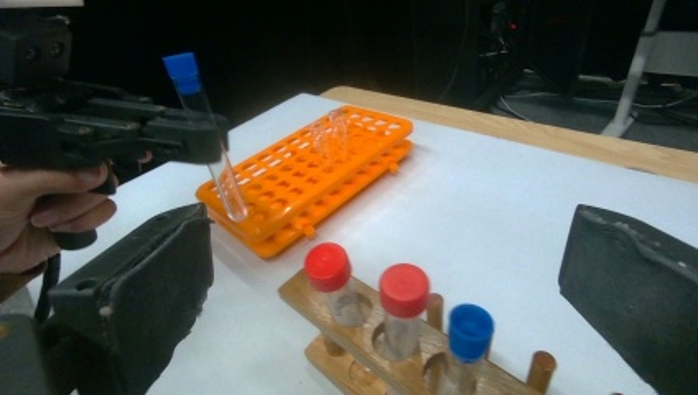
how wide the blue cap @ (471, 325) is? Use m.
0.015 m
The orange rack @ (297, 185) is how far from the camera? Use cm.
36.7 cm
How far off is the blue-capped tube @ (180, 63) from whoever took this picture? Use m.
0.197 m
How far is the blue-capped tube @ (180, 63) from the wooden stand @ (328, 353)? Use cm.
20.7 cm
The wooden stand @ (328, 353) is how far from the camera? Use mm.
250 mm
